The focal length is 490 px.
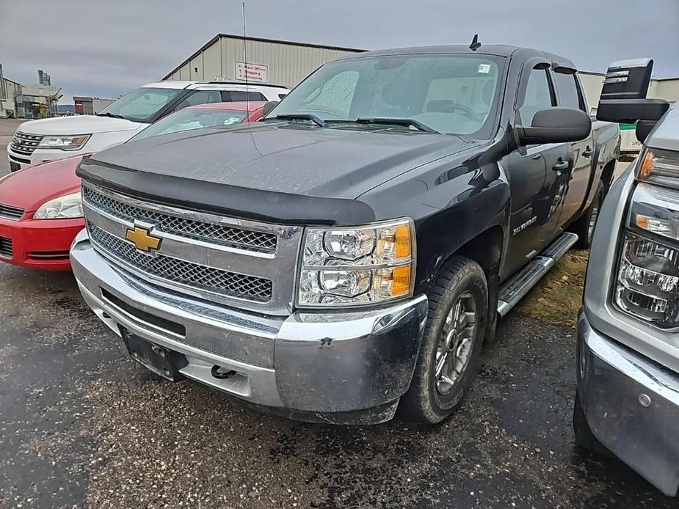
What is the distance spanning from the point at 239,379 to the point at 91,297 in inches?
38.8

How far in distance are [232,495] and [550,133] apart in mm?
2276

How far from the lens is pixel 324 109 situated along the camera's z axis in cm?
314

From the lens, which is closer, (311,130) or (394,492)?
(394,492)

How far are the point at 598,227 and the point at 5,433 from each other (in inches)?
103

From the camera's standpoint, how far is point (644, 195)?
1470 millimetres

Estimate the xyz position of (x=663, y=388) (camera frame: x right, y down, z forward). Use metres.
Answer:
(0.89, 0.37, 1.34)

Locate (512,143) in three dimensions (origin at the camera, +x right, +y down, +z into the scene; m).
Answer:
(0.93, -0.60, 2.63)

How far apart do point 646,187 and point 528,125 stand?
157 centimetres

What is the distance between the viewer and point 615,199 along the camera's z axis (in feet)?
5.30

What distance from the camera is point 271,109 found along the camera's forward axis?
3.59 meters

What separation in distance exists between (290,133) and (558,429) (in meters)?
2.01

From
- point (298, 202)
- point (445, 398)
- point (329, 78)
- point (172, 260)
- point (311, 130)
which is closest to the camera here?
point (298, 202)

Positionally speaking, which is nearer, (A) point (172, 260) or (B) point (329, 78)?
(A) point (172, 260)

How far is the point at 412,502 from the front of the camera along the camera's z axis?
1.92 metres

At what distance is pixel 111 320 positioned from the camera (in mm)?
2332

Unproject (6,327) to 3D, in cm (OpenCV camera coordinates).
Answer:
(-221, 48, 325)

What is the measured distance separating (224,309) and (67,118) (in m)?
7.25

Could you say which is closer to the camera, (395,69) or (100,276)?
(100,276)

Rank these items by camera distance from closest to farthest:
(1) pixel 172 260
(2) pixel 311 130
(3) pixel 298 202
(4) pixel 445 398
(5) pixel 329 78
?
(3) pixel 298 202 < (1) pixel 172 260 < (4) pixel 445 398 < (2) pixel 311 130 < (5) pixel 329 78

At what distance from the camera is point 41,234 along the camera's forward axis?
3455 mm

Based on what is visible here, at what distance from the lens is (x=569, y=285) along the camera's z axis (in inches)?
171

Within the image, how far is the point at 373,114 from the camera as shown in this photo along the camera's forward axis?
9.59 feet
